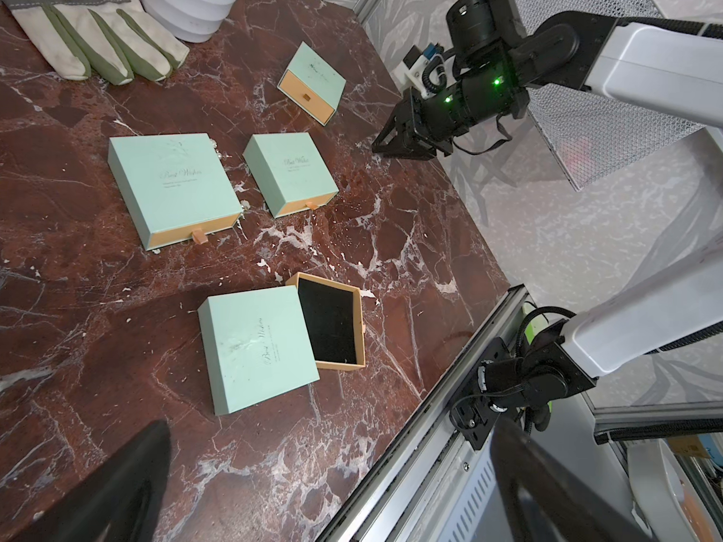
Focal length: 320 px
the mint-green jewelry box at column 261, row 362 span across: 0.096m
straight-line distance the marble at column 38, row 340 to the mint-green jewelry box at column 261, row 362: 0.163m
